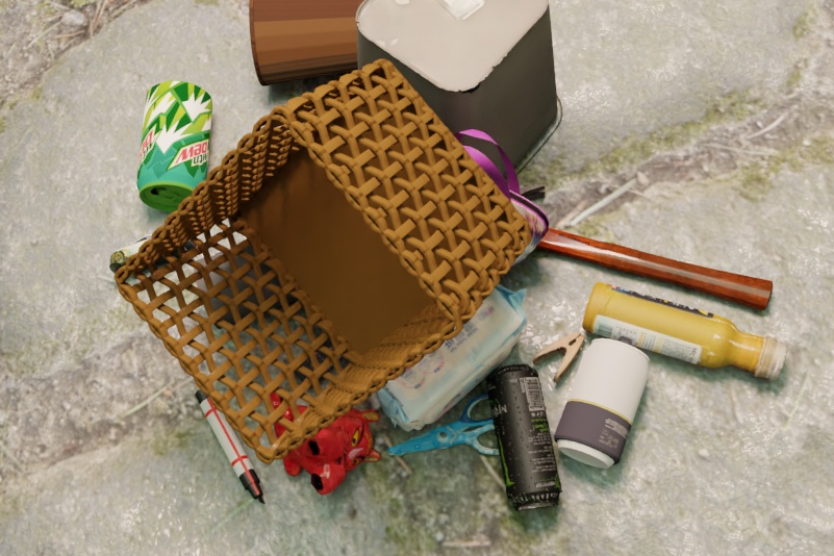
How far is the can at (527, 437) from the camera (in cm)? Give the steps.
Opposite edges: (511, 365), (537, 508)
Physical size across the view ≈ 14.3 cm
Size in pixels = sqrt((537 - 511)^2 + (508 - 365)^2) = 145 px
Focal length ≈ 960 px
Distance = focal length * physical size / size in pixels = 960 * 14.3 / 145 = 94.7 cm
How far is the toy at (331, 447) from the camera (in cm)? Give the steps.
Opposite edges: (289, 475), (378, 414)
Physical size across the view ≈ 11.4 cm
Size in pixels = sqrt((378 - 289)^2 + (475 - 414)^2) = 108 px
Distance = focal length * physical size / size in pixels = 960 * 11.4 / 108 = 101.3 cm
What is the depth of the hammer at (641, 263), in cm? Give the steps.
Opposite edges: (541, 241), (770, 297)
Physical size across the view ≈ 24.9 cm
Size in pixels = sqrt((770 - 541)^2 + (297 - 241)^2) = 236 px
Distance = focal length * physical size / size in pixels = 960 * 24.9 / 236 = 101.3 cm
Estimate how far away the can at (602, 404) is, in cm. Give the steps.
Opposite edges: (623, 342), (581, 463)
Physical size across the view ≈ 12.5 cm
Size in pixels = sqrt((623 - 581)^2 + (463 - 342)^2) = 128 px
Distance = focal length * physical size / size in pixels = 960 * 12.5 / 128 = 93.8 cm
